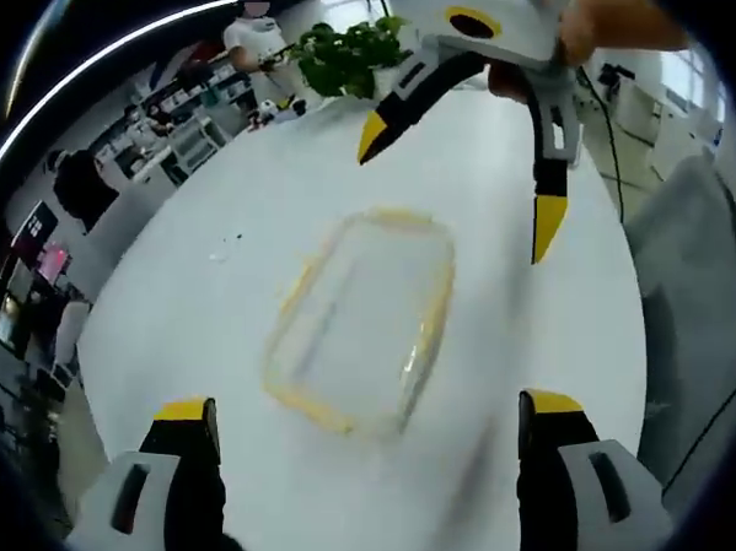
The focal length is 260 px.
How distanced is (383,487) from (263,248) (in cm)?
33.8

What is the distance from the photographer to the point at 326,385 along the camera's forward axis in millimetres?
224

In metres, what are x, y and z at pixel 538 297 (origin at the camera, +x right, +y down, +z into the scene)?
(0.172, 0.022, 0.222)

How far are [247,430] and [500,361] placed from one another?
251mm

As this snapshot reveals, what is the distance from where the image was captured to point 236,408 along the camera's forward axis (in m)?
0.23

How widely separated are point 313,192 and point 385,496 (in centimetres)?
42.9

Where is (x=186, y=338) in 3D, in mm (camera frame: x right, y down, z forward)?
(-260, 89, 299)

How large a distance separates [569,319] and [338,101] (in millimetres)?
928

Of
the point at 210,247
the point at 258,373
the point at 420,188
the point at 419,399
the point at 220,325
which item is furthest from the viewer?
the point at 210,247

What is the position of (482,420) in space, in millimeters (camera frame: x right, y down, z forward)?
(93, 117, 173)

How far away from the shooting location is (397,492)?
0.502 ft

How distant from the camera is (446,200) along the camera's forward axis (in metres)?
0.33

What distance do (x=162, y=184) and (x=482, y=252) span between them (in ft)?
9.14

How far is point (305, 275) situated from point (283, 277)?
0.104 ft

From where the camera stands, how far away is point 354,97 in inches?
29.88

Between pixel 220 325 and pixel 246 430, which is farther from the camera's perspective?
pixel 220 325

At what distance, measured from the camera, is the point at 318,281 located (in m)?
0.30

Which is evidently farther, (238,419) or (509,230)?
(509,230)

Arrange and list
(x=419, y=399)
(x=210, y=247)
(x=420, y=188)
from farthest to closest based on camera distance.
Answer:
(x=210, y=247)
(x=420, y=188)
(x=419, y=399)

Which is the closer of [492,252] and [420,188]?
[492,252]

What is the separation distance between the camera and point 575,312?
0.20 m

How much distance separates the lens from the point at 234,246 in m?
0.39

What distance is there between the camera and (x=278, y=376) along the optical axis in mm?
240
